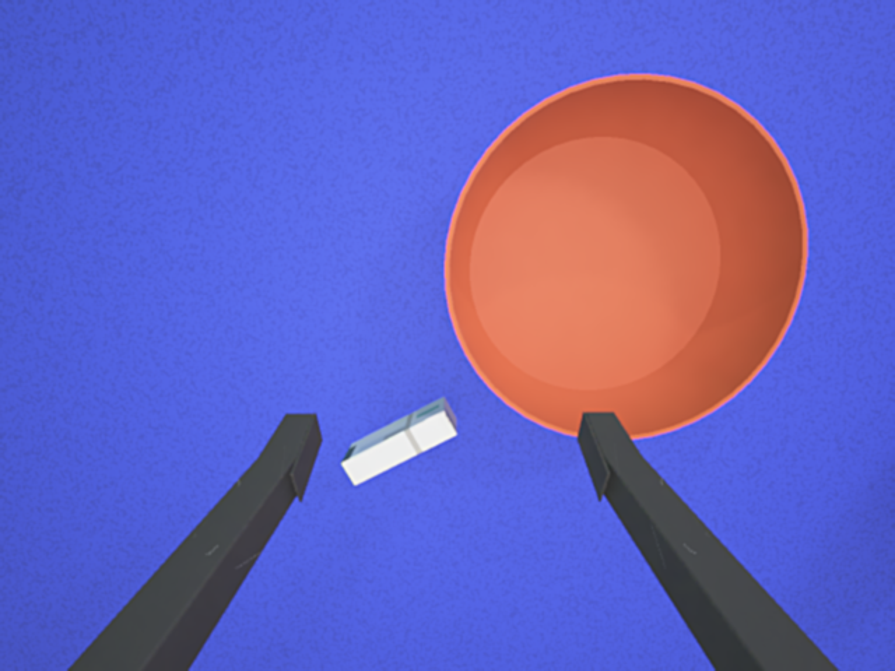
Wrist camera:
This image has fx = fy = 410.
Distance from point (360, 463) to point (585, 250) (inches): 6.0 inches
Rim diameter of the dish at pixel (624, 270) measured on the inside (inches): 5.7 inches
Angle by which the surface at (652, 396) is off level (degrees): 68°
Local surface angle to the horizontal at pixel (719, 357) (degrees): 73°
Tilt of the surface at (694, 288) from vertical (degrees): 90°
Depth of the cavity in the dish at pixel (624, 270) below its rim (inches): 1.4 inches
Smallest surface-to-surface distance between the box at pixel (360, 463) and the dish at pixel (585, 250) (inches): 1.1 inches
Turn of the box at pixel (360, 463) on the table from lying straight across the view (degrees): 28°
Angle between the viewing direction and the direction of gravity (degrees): 10°
